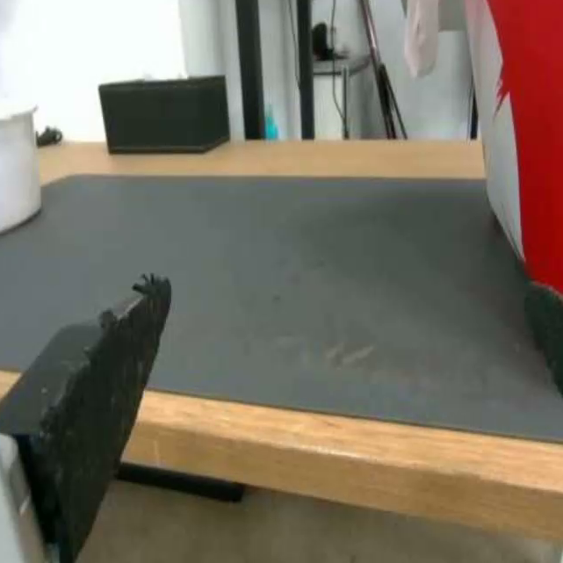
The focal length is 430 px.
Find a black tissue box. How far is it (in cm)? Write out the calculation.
Location: (171, 115)
Endpoints: (103, 120), (227, 112)
Size in pixels = sqrt((227 - 103)^2 + (120 - 112)^2) = 124 px
Actual size: about 22.7 cm
Depth = focal length * actual size / size in pixels = 430 * 22.7 / 124 = 78.7 cm
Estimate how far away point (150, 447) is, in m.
0.235
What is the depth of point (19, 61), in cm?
93.9
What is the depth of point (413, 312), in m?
0.302
